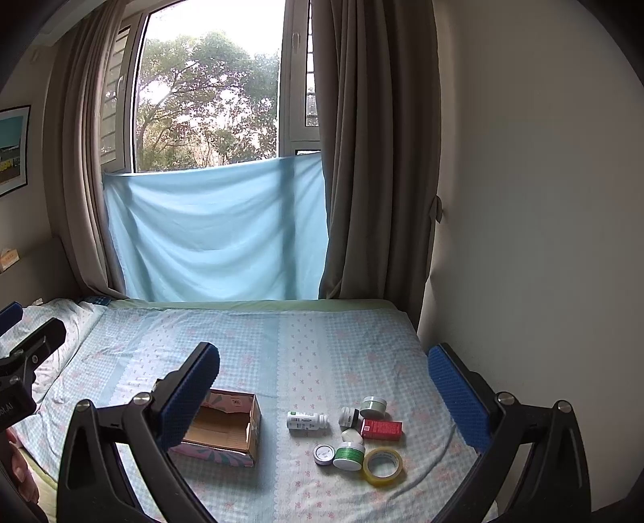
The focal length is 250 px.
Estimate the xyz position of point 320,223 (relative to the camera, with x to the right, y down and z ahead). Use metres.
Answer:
(-0.007, -0.252, 1.185)

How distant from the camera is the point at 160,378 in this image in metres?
0.66

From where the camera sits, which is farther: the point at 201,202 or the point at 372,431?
the point at 201,202

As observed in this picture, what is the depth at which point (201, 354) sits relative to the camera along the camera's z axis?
0.307 ft

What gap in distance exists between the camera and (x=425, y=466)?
435 mm

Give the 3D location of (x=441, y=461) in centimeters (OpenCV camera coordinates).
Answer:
(30.5, 47.4, 44.2)

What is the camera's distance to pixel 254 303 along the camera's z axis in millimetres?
1088

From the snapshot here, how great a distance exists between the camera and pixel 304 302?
109.7 centimetres

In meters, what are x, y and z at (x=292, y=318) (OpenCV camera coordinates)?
(-0.122, 0.175, 0.990)

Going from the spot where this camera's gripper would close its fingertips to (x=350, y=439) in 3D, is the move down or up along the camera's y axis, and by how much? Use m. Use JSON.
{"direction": "down", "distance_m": 0.385}

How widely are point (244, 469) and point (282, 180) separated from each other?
111.6cm

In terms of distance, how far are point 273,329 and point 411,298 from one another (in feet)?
2.11

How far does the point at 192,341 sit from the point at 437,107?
4.423 feet

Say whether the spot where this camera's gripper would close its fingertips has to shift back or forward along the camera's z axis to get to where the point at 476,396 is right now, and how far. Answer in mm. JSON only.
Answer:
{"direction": "back", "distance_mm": 62}

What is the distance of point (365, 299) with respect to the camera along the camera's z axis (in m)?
1.14

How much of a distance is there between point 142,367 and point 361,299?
0.98 meters

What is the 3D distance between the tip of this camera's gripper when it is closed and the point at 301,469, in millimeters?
553

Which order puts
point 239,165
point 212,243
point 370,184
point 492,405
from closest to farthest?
point 492,405
point 370,184
point 239,165
point 212,243

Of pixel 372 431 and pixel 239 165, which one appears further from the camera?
pixel 239 165

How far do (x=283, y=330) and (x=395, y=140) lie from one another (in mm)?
874

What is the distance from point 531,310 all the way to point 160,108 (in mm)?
1756

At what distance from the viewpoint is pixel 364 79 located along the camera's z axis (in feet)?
2.23

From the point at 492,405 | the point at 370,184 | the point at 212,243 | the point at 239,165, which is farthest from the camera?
the point at 212,243

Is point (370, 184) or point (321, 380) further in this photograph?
point (370, 184)

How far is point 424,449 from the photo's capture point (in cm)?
48.7

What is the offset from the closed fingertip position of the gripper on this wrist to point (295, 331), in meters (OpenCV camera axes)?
(-0.103, 0.177, 0.796)

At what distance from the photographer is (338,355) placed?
0.82 meters
